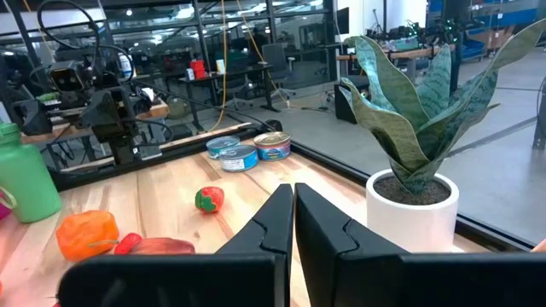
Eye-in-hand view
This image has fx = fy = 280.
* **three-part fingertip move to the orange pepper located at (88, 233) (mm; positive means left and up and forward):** +257, -176, +210
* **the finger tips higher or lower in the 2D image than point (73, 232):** higher
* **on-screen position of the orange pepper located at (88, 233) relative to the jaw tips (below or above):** below
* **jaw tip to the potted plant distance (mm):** 204
